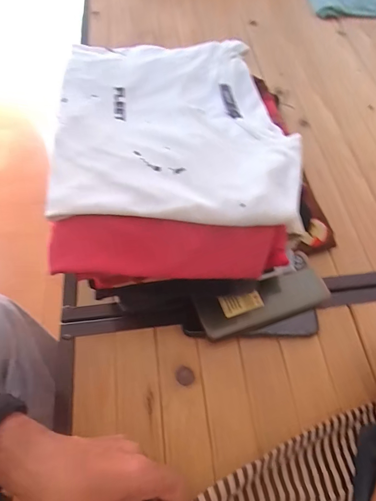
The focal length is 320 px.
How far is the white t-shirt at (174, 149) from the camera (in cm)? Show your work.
Edges: (54, 140), (301, 140)
Real size ≈ 28.3 cm
Apparent size = 301 - 54 = 247 px
Distance = focal length * real size / apparent size = 320 * 28.3 / 247 = 36.7 cm
